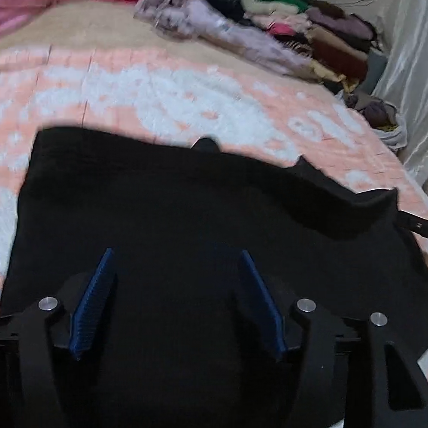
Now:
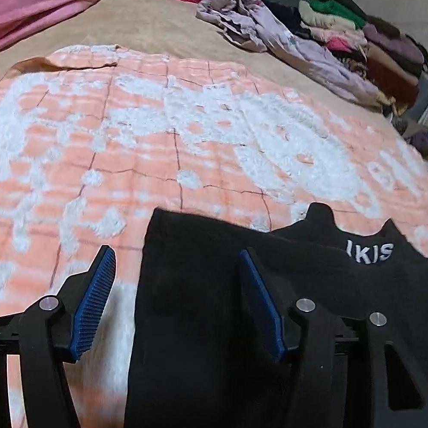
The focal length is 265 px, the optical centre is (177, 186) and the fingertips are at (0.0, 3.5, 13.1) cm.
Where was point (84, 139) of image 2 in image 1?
[13, 115]
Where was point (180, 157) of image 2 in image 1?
[85, 119]
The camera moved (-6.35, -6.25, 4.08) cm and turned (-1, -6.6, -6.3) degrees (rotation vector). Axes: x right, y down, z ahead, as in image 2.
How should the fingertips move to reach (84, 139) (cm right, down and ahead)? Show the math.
Same point in image 1: (13, 115)
Lens distortion: too large to triangulate
Depth by eye ≈ 23.3 cm
Right of the camera ≈ -8.7 cm
Down from the camera ≈ -4.4 cm
Offset = (right, down, depth) - fingertips = (-8.7, -4.4, 23.3) - (0.0, 3.5, 13.1) = (-8.7, -7.9, 10.2) cm
Between the fingers? no
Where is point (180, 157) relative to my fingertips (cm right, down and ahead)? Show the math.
Same point in image 1: (85, 119)
Lens distortion: too large to triangulate
Depth by eye ≈ 24.6 cm
Right of the camera = (x - centre x) × depth / focal length = (180 - 177) × 24.6 / 265 = 0.3 cm
Down from the camera = (y - centre y) × depth / focal length = (157 - 186) × 24.6 / 265 = -2.7 cm
Offset = (right, down, depth) - fingertips = (0.3, -2.7, 24.6) - (0.0, 3.5, 13.1) = (0.3, -6.2, 11.5) cm
Between the fingers? no
